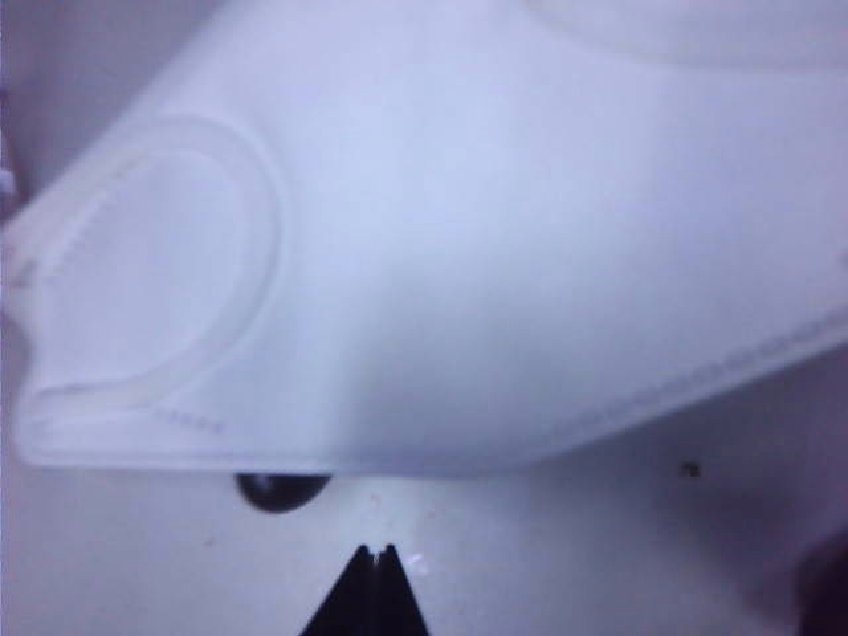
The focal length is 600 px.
**Question:** is the gripper right of the cherry at (281,489)
(Y/N)
**Answer:** Y.

**Question:** What forward advance puts the fingertips level with the cherry at (281,489)? [cm] Just the number.
**Answer:** 1.5

**Question:** From the wrist camera's point of view, how high or low is the white mask at (437,253) relative to the gripper's aim? [cm]
**Answer:** 3.1 up

**Question:** teleop check: sideways distance from claw to the white mask at (437,253)? [cm]
**Answer:** 0.9 right

